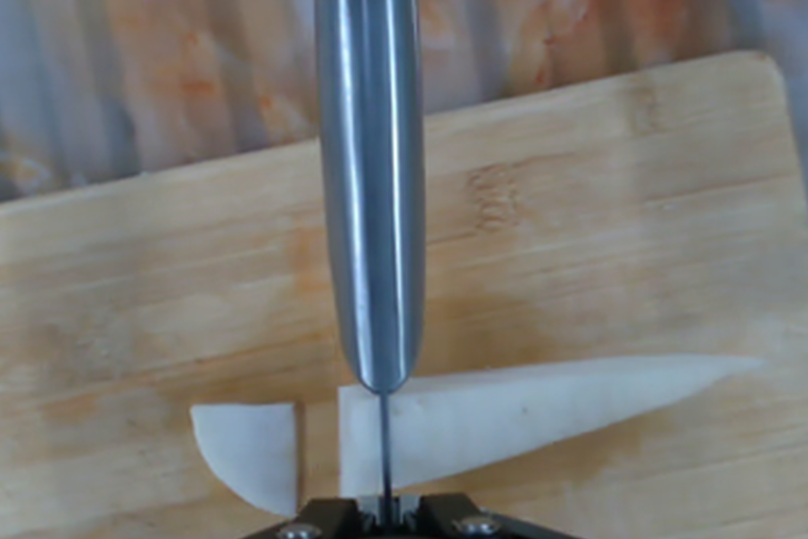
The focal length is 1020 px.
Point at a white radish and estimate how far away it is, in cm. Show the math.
Pixel: (244, 435)
Opposite edges: (244, 406), (246, 502)
Size in the image = √((246 - 244)² + (502 - 406)²) = 96 px
Real size ≈ 2.9 cm
Depth = focal length · real size / size in the image = 1020 · 2.9 / 96 = 30.8 cm
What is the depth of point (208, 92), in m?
0.33
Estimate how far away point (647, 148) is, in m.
0.31
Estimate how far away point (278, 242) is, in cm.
31.3
